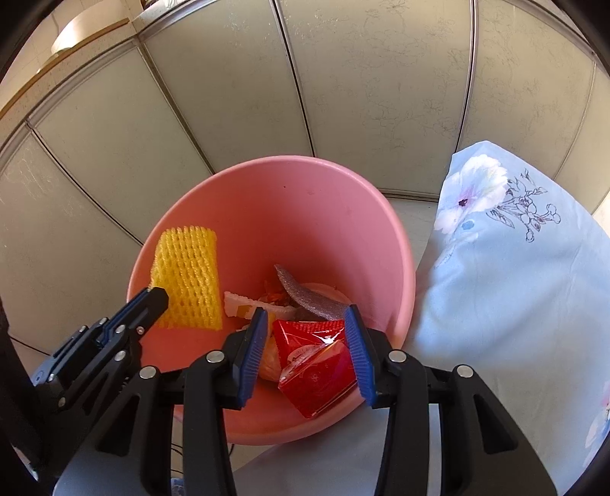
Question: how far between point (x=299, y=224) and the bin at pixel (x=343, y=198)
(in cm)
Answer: 7.6

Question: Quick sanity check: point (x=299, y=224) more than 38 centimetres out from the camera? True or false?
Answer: false

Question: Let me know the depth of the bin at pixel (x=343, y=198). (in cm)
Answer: 19.1

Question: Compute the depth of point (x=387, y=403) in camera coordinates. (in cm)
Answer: 6.2

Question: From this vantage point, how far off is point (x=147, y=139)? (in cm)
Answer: 46.6

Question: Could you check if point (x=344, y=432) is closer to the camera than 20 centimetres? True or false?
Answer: true

